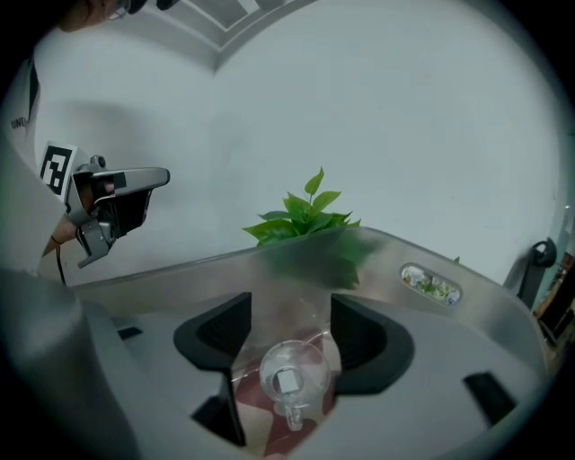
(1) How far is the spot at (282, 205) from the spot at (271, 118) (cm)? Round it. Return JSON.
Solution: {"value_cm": 32}
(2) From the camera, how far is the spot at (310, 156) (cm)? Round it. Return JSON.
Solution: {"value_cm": 41}
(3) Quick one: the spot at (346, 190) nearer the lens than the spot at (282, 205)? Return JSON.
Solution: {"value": true}
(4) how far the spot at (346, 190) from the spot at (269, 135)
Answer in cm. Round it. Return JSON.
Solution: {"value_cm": 33}
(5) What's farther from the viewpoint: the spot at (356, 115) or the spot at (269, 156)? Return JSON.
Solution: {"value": "spot at (269, 156)"}
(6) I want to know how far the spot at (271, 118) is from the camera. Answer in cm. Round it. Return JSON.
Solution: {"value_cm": 40}
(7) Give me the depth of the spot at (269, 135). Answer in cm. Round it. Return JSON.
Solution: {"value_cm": 43}
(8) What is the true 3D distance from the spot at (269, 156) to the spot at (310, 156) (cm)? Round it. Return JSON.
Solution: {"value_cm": 15}
